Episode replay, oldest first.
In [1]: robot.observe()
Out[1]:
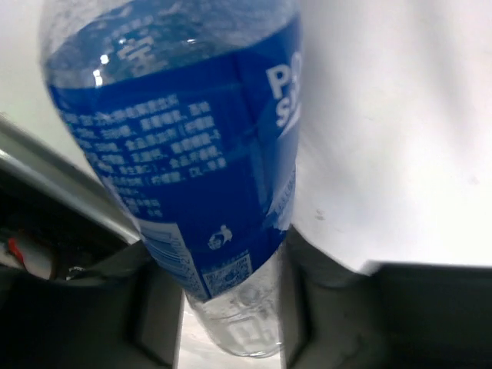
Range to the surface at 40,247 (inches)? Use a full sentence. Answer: The photo places the surface at 40,247 at a depth of 7.4in.
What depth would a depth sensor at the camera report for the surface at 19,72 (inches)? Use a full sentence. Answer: The photo places the surface at 19,72 at a depth of 4.7in.
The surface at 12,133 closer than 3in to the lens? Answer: no
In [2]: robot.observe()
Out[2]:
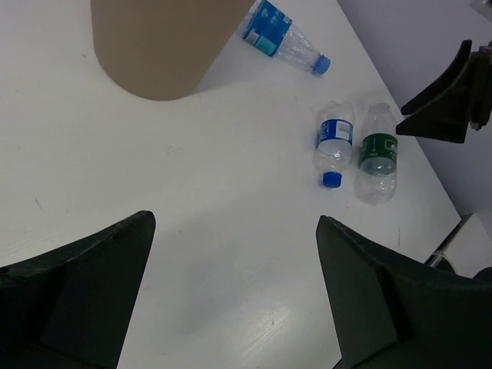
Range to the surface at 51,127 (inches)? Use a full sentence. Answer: In camera coordinates, the surface at 51,127 has a depth of 14.1in.
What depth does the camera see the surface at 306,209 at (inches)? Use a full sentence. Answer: The estimated depth of the surface at 306,209 from the camera is 19.6in.
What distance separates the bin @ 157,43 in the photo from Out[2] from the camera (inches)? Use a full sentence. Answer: The distance between the lens and the bin @ 157,43 in the photo from Out[2] is 12.4in.
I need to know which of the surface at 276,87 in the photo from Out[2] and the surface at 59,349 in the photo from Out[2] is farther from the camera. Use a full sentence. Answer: Comparing how far the surface at 276,87 in the photo from Out[2] and the surface at 59,349 in the photo from Out[2] are from the camera, the farther is the surface at 276,87 in the photo from Out[2].
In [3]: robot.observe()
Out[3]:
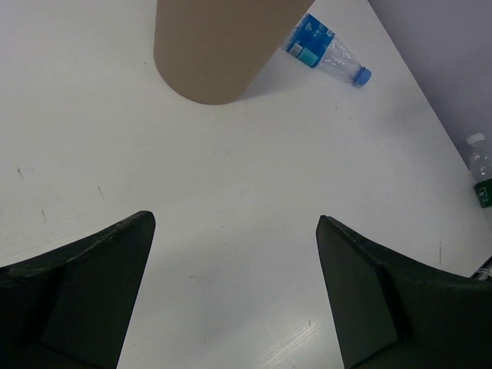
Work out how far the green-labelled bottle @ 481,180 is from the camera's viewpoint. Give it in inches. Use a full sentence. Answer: The camera is separated from the green-labelled bottle @ 481,180 by 26.9in.
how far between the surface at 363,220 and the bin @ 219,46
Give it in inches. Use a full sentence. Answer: The vector from the surface at 363,220 to the bin @ 219,46 has a length of 14.1in.
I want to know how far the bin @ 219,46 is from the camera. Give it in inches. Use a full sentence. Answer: Looking through the camera, the bin @ 219,46 is about 13.6in away.
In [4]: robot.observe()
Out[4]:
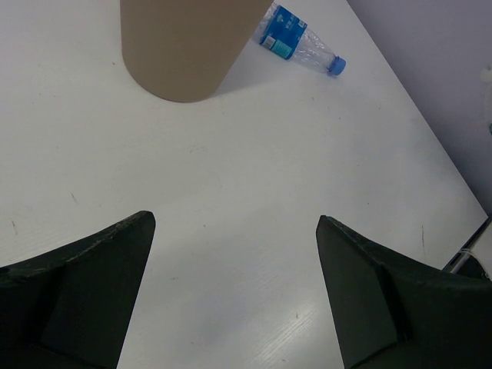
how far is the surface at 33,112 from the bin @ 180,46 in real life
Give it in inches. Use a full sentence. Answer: The real-world distance between the bin @ 180,46 and the surface at 33,112 is approximately 8.0in.
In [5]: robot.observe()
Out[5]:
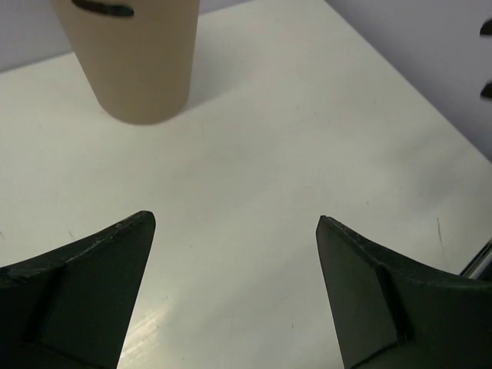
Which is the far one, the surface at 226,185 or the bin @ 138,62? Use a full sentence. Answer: Given the surface at 226,185 and the bin @ 138,62, the farther one from the lens is the surface at 226,185.
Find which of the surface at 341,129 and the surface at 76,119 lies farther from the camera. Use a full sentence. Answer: Between the surface at 341,129 and the surface at 76,119, the object deeper in the scene is the surface at 341,129.
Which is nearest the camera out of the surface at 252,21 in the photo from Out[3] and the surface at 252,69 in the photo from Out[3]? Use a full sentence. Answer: Looking at the surface at 252,21 in the photo from Out[3] and the surface at 252,69 in the photo from Out[3], the camera sits closer to the surface at 252,21 in the photo from Out[3].
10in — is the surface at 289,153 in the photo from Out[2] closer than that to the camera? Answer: no
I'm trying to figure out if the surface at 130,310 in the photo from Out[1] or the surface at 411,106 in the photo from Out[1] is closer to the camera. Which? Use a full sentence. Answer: Of the two, the surface at 130,310 in the photo from Out[1] and the surface at 411,106 in the photo from Out[1], the one nearest the camera is the surface at 130,310 in the photo from Out[1].
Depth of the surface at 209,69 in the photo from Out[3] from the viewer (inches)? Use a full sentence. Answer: The surface at 209,69 in the photo from Out[3] sits 15.1in from the camera.
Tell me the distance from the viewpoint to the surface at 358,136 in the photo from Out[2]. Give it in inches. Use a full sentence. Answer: The range from the camera to the surface at 358,136 in the photo from Out[2] is 24.1in.
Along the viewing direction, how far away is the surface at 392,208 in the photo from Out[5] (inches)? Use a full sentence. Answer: The depth of the surface at 392,208 in the photo from Out[5] is 20.7in.
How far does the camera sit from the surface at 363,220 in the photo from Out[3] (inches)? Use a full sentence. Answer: The camera's distance to the surface at 363,220 in the photo from Out[3] comes out to 20.2in.
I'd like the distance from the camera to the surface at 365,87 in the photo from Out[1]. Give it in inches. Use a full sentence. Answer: As far as I can tell, the surface at 365,87 in the photo from Out[1] is 5.0in from the camera.
